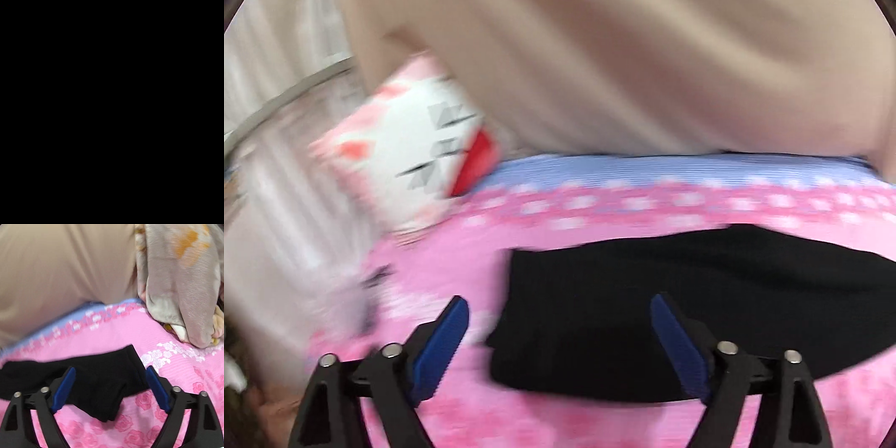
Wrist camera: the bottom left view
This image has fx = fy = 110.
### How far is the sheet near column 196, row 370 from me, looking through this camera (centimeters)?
about 16.0 centimeters

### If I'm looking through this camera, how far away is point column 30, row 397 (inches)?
about 2.3 inches

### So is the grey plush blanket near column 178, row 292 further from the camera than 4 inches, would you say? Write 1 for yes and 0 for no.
1

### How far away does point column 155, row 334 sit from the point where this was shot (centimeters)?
about 27.5 centimeters

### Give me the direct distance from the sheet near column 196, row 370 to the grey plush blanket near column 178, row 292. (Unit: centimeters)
about 21.9 centimeters

